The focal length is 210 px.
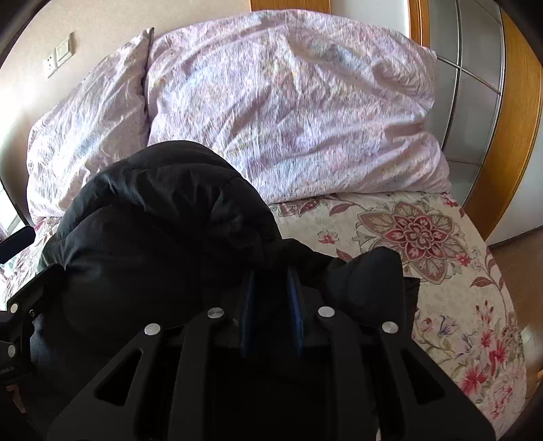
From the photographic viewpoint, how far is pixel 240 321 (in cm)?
7.2

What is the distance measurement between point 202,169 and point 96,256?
7.9 cm

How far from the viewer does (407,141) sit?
27.3 cm

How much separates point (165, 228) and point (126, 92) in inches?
14.35

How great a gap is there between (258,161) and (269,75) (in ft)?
0.432

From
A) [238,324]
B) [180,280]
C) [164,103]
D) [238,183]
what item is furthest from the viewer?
[164,103]

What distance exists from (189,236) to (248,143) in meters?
0.219

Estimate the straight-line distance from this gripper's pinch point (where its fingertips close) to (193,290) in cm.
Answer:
5.1

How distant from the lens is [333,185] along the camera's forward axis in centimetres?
30.4

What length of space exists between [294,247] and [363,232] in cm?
19.4

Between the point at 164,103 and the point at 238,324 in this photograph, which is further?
the point at 164,103

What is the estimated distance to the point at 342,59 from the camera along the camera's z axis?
0.250 metres

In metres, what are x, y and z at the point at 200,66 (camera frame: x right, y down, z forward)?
(-0.116, -0.255, 0.263)

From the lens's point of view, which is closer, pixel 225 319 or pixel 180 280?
pixel 225 319

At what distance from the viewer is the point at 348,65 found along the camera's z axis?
0.838 ft

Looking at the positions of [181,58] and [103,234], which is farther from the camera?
[181,58]

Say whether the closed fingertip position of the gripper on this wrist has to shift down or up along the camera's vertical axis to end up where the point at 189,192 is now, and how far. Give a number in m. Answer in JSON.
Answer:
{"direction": "up", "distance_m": 0.052}

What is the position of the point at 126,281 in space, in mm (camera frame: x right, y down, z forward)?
(-70, 29, 81)

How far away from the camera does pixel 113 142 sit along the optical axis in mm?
296

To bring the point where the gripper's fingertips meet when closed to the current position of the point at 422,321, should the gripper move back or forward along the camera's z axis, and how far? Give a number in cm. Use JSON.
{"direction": "forward", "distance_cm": 4.4}

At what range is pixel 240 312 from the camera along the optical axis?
78 millimetres

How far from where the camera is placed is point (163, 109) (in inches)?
11.48

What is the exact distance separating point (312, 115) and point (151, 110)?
294 mm

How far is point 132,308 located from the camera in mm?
75

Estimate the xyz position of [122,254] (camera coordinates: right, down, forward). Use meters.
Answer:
(-0.076, 0.017, 0.086)

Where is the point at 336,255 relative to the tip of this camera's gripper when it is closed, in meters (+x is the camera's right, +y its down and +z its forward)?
(0.081, 0.007, 0.126)

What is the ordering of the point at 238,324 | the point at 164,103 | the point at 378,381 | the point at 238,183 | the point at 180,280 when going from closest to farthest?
the point at 378,381 < the point at 238,324 < the point at 180,280 < the point at 238,183 < the point at 164,103
